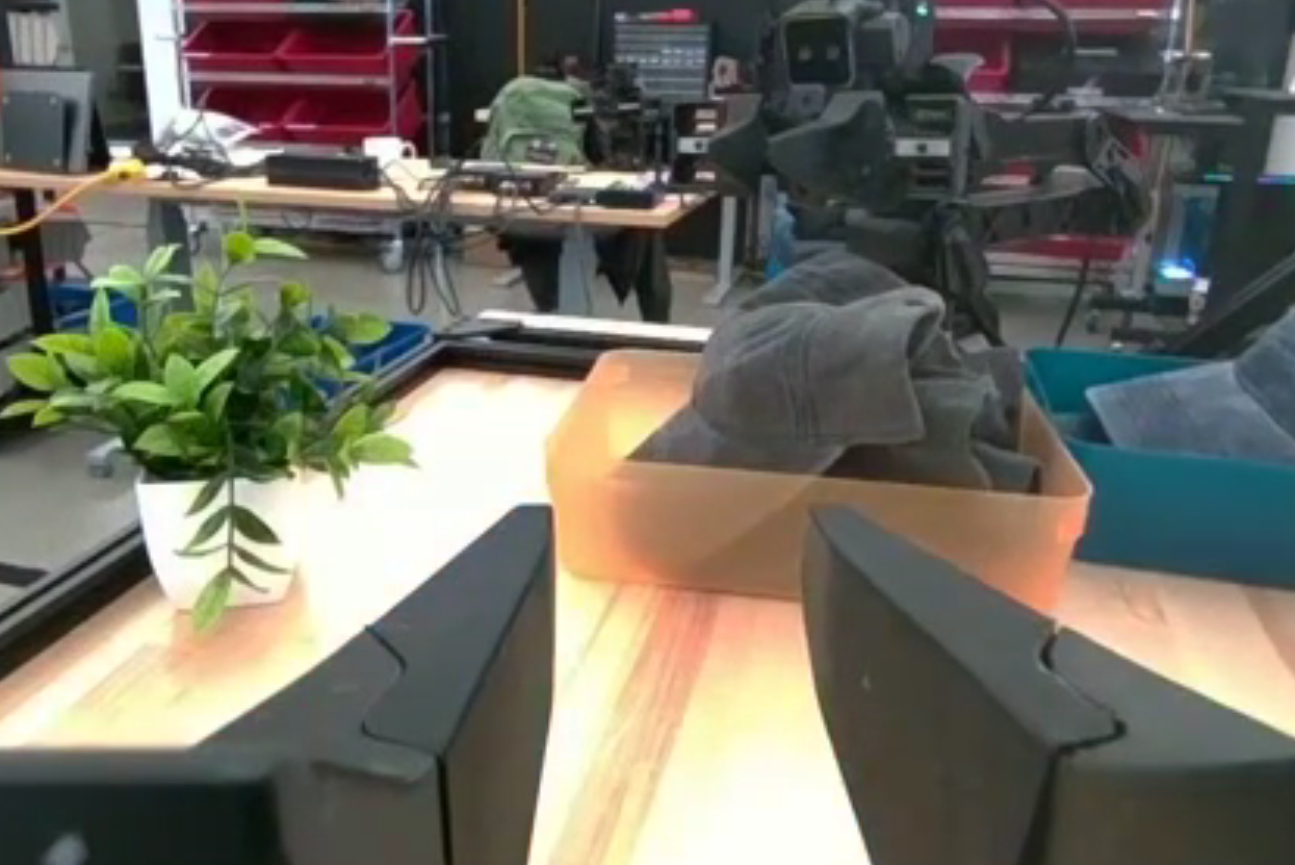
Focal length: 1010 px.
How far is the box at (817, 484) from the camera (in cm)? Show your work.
Actual size: about 24.6 cm
Opposite edges: (547, 455), (1086, 514)
Size in pixels = sqrt((1086 - 547)^2 + (514 - 455)^2) = 542 px
Depth = focal length * actual size / size in pixels = 1010 * 24.6 / 542 = 45.8 cm
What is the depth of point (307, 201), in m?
2.216
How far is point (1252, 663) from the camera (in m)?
0.438
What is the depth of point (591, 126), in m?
2.820
